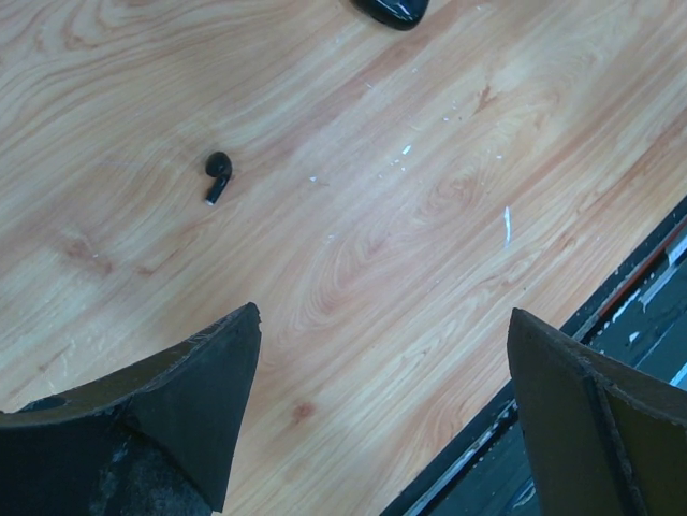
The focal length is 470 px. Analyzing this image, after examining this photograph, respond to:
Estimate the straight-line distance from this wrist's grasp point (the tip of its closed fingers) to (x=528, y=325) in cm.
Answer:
4.5

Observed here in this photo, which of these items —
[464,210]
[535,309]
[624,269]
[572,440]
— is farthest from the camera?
[624,269]

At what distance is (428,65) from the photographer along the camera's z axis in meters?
0.32

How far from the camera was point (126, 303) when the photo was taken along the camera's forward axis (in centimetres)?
28.6

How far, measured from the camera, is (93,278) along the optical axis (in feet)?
0.92

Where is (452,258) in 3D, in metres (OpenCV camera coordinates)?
(0.084, 0.000, 0.350)

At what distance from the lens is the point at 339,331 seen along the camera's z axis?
1.086 feet

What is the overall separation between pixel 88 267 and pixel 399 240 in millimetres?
195

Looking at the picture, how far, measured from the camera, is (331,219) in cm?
31.6

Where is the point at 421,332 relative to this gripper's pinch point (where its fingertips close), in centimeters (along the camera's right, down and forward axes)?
(4.7, 3.8, 20.3)

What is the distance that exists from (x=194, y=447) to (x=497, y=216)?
1.006ft

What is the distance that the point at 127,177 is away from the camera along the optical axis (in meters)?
0.28

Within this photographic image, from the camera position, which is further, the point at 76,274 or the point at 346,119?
the point at 346,119

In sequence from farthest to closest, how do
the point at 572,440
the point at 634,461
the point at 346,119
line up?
the point at 346,119 > the point at 572,440 > the point at 634,461

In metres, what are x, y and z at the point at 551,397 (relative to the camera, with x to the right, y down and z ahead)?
(0.049, 0.033, 0.105)

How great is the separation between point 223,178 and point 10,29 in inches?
4.86

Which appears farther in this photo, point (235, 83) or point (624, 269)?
point (624, 269)

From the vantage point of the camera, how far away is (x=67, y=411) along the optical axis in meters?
0.07

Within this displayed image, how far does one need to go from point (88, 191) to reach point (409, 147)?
0.20 m

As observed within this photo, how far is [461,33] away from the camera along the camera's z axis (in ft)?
1.06

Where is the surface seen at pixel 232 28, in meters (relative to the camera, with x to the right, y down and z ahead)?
(-0.065, -0.135, 0.280)

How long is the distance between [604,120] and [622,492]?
38.3 centimetres

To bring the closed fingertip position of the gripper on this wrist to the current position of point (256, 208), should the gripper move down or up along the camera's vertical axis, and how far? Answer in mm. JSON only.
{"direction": "up", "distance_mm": 50}

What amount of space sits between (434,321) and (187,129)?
21.6cm

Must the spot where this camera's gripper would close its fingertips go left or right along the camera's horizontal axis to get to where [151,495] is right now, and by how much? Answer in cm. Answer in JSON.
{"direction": "left", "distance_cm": 4.6}

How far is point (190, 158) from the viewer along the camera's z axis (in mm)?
284

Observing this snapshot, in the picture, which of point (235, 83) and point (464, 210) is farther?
point (464, 210)
